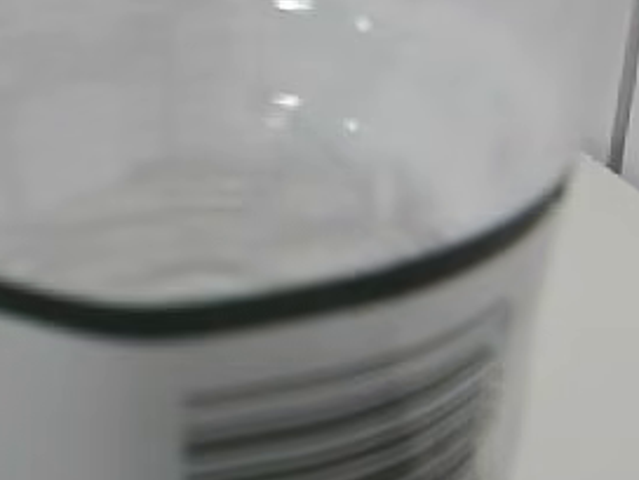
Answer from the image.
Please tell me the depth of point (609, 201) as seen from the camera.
422 mm
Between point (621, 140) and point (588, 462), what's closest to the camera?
Point (588, 462)
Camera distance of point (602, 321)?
360 mm
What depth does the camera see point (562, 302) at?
369 mm
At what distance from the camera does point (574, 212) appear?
415 mm
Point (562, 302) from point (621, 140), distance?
116 mm
